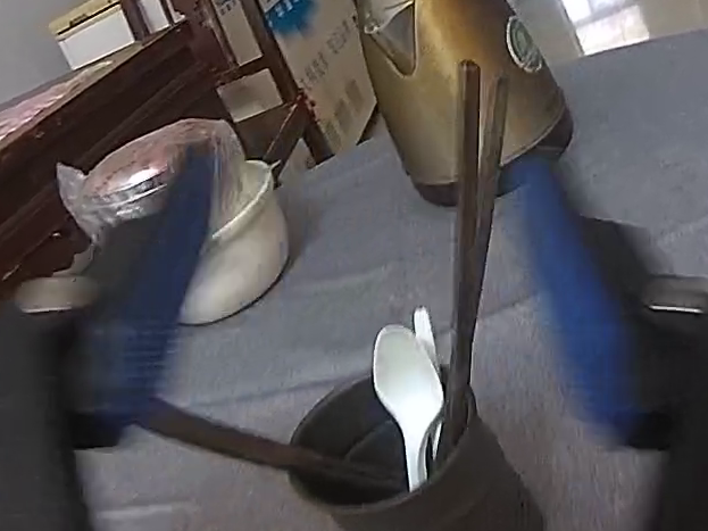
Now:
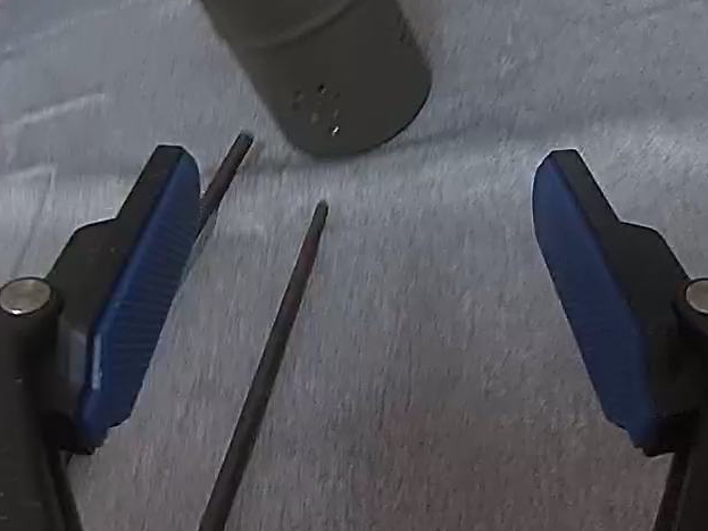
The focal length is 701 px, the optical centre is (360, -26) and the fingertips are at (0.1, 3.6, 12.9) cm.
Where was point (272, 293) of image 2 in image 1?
out of view
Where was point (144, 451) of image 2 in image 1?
out of view
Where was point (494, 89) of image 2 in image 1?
[610, 530]
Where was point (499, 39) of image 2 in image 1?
[609, 474]
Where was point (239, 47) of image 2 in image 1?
out of view
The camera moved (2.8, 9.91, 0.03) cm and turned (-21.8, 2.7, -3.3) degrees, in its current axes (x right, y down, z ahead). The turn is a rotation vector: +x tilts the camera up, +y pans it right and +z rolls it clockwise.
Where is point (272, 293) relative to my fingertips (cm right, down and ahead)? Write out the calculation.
In image 1: out of view, so can't triangulate
Depth ~ 24.9 cm
Right of the camera ~ -3.4 cm
Down from the camera ~ 12.3 cm
Offset = (right, down, depth) - fingertips = (-3.4, 12.3, 24.9) - (0.1, 3.6, 12.9) = (-3.5, 8.7, 12.0) cm
If I closed now, would that point be between the fingertips? no
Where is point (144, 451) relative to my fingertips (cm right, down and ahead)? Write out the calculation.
In image 1: out of view, so can't triangulate
Depth ~ 20.2 cm
Right of the camera ~ -7.8 cm
Down from the camera ~ 17.3 cm
Offset = (right, down, depth) - fingertips = (-7.8, 17.3, 20.2) - (0.1, 3.6, 12.9) = (-7.9, 13.7, 7.3) cm
If I closed now, would that point be between the fingertips? no
